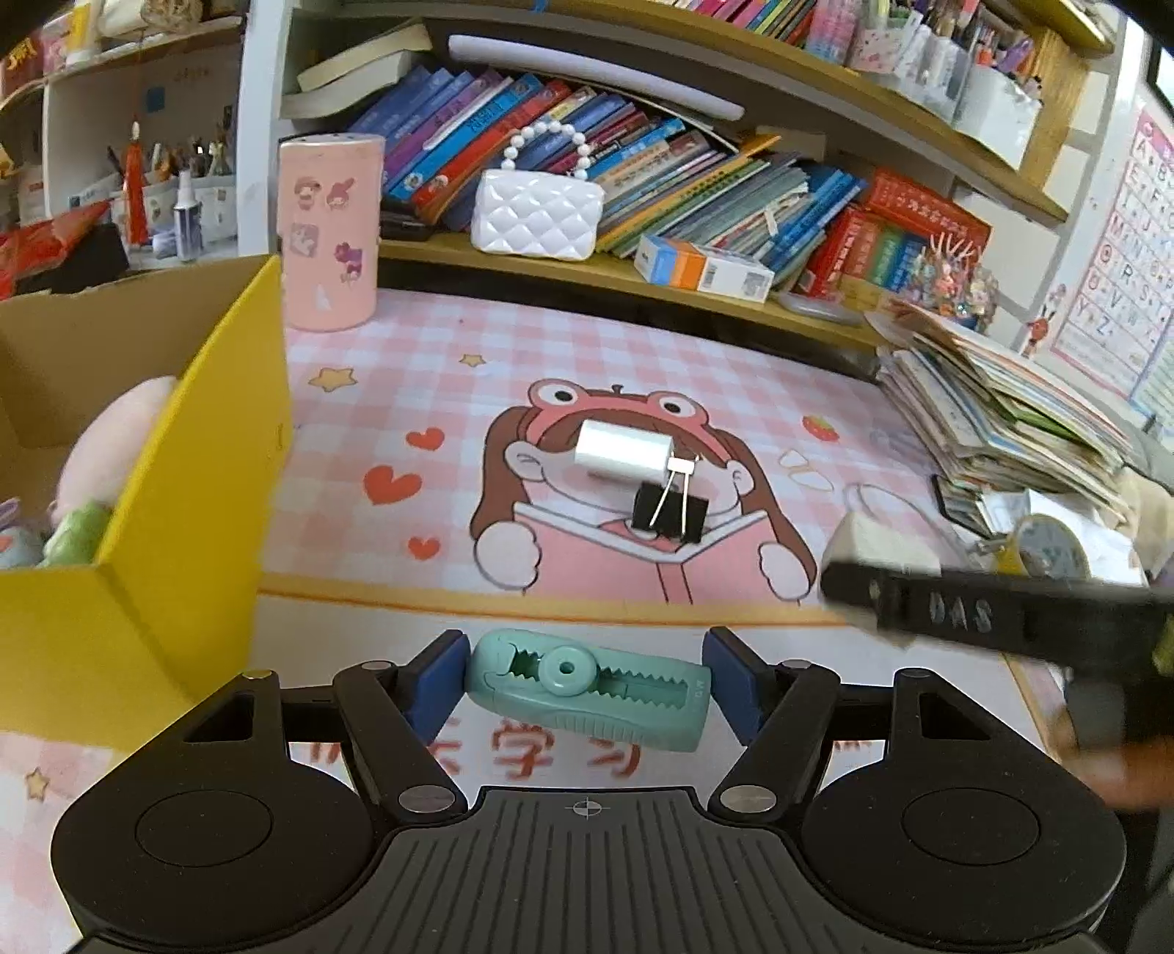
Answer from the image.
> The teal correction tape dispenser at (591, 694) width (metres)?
Approx. 0.021 meters.
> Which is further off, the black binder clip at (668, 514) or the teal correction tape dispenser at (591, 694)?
The black binder clip.
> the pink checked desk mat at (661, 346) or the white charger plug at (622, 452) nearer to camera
The white charger plug.
